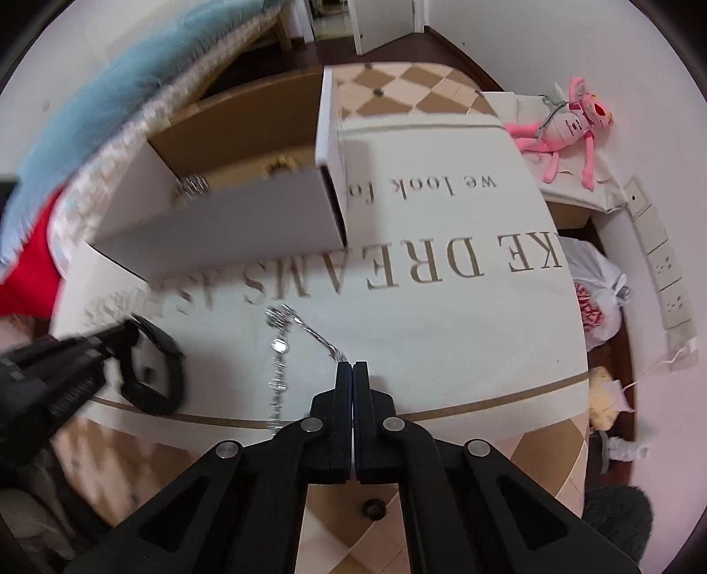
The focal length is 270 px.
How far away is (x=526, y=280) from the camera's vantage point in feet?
0.48

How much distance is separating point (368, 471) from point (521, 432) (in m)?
0.11

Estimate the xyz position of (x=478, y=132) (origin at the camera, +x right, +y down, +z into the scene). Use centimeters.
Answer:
(11.6, -15.4, 19.5)

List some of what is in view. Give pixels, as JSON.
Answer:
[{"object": "pink plush toy", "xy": [565, 128]}, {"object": "thin silver chain necklace", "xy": [283, 353]}, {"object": "plastic bag", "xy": [596, 304]}]

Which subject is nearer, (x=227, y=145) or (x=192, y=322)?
(x=192, y=322)

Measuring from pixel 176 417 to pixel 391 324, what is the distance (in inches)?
6.14

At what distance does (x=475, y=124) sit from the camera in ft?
0.65

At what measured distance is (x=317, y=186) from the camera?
114mm

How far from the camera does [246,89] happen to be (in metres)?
0.15

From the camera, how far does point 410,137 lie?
0.20 metres

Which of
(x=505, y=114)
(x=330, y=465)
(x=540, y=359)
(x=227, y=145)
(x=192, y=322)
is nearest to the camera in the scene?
(x=330, y=465)

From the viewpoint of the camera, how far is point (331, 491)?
0.12 m

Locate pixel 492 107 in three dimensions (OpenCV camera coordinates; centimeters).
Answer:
(15.3, -20.9, 21.1)

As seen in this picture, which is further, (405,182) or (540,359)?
(405,182)

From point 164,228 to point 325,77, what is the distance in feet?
0.46

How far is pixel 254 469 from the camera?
6.3 centimetres

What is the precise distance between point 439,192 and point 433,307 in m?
0.09

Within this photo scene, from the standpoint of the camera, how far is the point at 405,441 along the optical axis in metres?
0.07
